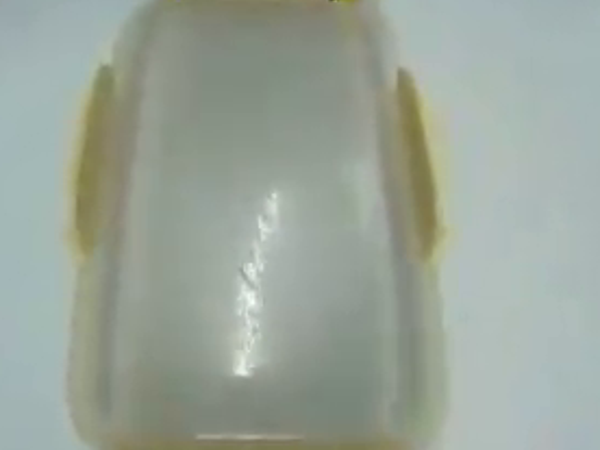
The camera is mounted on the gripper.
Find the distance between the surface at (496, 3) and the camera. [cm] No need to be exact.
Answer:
Approximately 21 cm
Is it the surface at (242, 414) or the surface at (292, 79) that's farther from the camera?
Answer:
The surface at (292, 79)
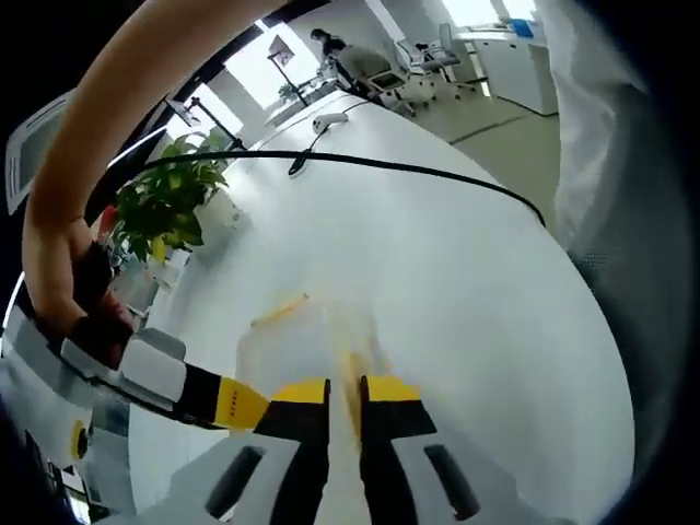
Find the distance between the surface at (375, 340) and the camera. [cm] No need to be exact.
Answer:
Approximately 20 cm
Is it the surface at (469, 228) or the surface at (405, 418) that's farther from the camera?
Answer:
The surface at (469, 228)
